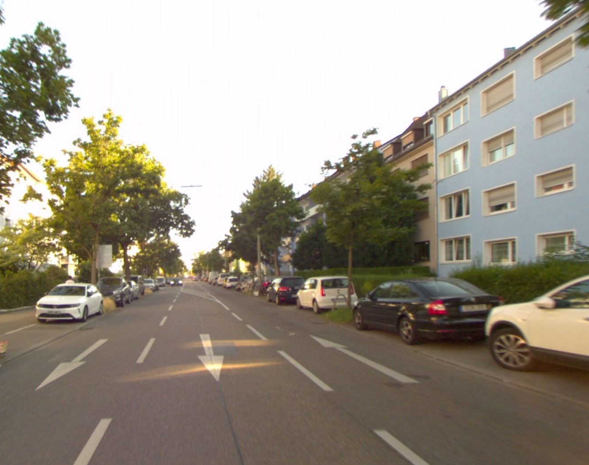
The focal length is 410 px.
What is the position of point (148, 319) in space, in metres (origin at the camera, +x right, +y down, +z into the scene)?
(-5.85, 3.43, 15.24)

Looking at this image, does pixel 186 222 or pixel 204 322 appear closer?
pixel 204 322

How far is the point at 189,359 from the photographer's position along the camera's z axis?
7681mm

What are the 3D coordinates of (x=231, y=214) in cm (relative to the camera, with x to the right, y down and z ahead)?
(-567, -158, 3489)

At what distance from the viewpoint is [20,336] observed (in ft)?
34.0

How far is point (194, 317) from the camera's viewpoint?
606 inches

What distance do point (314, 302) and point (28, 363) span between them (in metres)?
11.5

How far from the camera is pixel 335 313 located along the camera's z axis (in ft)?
48.8

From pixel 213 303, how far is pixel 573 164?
17.7 meters

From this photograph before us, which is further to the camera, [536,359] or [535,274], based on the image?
[535,274]

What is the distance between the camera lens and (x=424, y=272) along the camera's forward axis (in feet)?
100

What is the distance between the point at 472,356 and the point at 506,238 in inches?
677

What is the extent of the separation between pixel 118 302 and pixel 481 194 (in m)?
21.1

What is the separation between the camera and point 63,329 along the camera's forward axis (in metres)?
12.2

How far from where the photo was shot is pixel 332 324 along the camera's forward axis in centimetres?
1414

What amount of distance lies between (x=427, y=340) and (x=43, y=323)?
40.6ft

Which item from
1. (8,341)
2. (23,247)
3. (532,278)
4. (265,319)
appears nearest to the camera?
(8,341)

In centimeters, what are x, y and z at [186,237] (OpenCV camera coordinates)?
(-904, 34, 3280)

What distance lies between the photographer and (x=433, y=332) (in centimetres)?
894

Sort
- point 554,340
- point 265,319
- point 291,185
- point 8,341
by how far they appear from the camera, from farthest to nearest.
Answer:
point 291,185 > point 265,319 > point 8,341 > point 554,340

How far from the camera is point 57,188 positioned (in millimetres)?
19090

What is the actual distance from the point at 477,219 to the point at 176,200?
65.0ft

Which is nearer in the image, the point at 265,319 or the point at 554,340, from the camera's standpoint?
the point at 554,340
